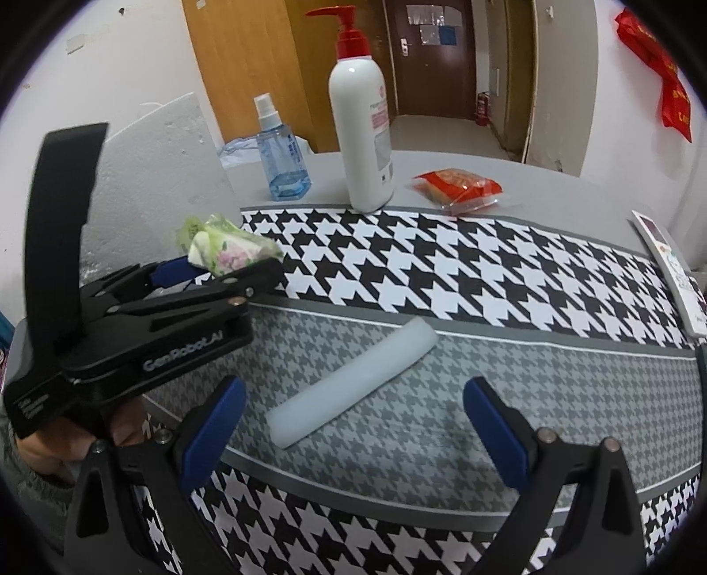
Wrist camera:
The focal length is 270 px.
Input: Please report the distance between the lens and the foam roll at 354,383.
Options: 51.3 centimeters | 26.8 centimeters | 14.0 centimeters
Output: 14.0 centimeters
Input: pixel 203,171 or pixel 439,485 nearer to camera
Options: pixel 439,485 | pixel 203,171
Output: pixel 439,485
Input: How far off is pixel 294,198 from whoever took this picture?
Options: 59.3 centimeters | 29.2 centimeters | 14.4 centimeters | 7.1 centimeters
Output: 29.2 centimeters
Input: In this image, which is closer: pixel 235,441 or pixel 157,458?
Options: pixel 235,441 | pixel 157,458
Output: pixel 157,458
Input: Pixel 408,163 is how far from the camera?
Options: 31.3 centimeters | 53.3 centimeters | 18.4 centimeters | 90.5 centimeters
Output: 31.3 centimeters
